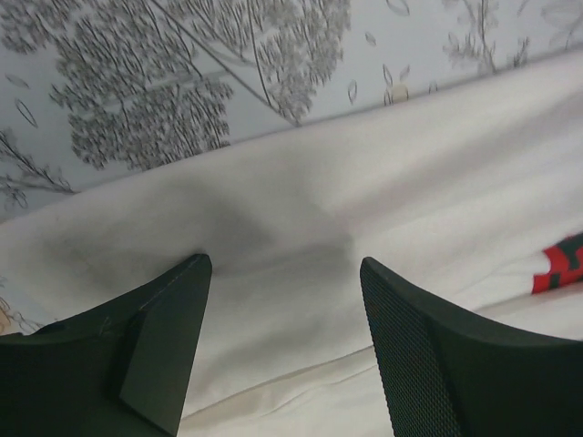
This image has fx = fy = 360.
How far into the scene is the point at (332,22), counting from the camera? About 11.8 cm from the camera.
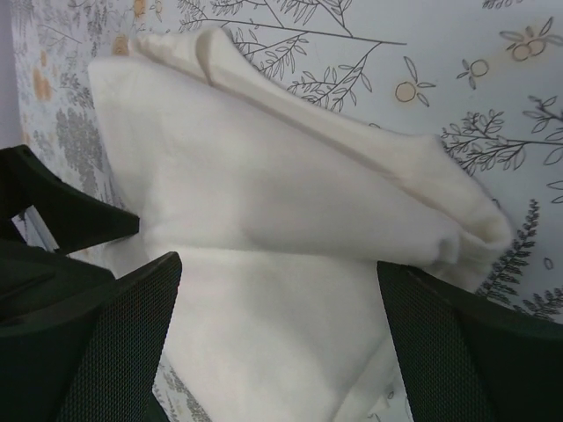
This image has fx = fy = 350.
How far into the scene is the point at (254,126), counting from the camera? About 17.9 cm from the camera.
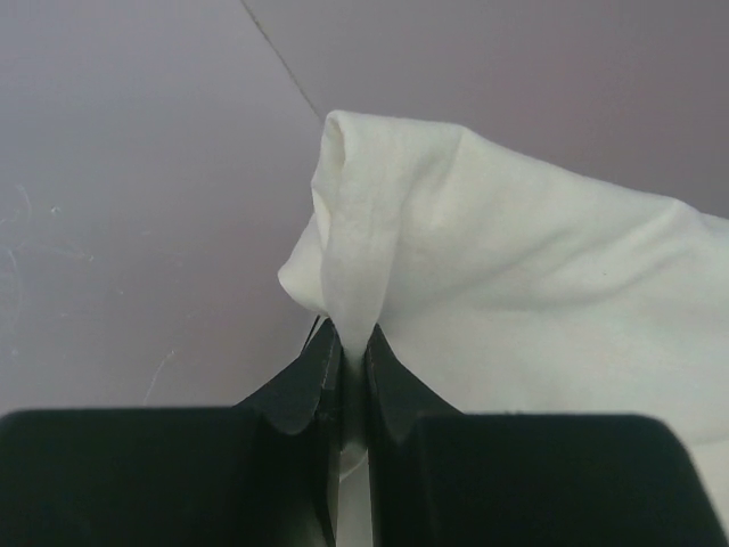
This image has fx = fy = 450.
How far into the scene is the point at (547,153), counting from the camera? About 30.2 cm from the camera.
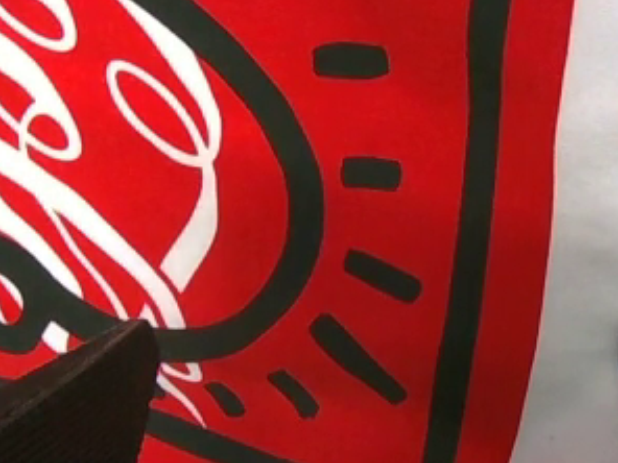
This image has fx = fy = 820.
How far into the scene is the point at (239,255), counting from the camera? About 17.9 cm from the camera.
